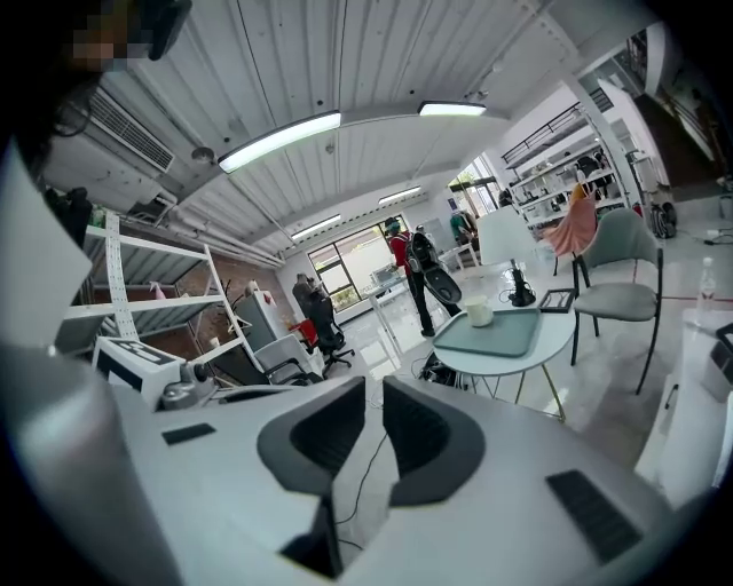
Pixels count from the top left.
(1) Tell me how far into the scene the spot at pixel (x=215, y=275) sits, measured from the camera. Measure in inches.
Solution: 51.7 inches
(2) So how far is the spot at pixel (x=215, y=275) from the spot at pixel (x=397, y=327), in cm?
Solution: 264.0 centimeters
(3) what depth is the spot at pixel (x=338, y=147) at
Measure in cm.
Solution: 202.3 centimeters
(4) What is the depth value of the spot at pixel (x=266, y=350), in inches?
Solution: 55.5 inches
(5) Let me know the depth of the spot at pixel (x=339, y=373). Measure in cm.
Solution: 217.3 centimeters
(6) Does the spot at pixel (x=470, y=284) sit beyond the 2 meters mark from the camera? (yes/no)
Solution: Yes
